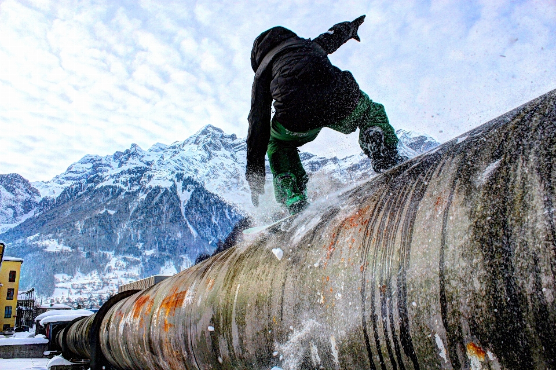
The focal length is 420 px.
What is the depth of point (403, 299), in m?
1.179
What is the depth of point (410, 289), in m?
1.172
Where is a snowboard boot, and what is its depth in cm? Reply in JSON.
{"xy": [379, 150], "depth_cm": 272.4}
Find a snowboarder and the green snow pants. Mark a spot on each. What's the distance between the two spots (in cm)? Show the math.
Snowboarder: at (308, 109), depth ≈ 277.8 cm
Green snow pants: at (294, 140), depth ≈ 328.3 cm
Gap in the image plane ≈ 16.6 cm
Depth gap = 328.3 − 277.8 = 50.5 cm
Total distance = √(gap in the image plane² + depth gap²) = √(16.6² + 50.5²) = 53.2 cm
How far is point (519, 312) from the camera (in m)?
1.024
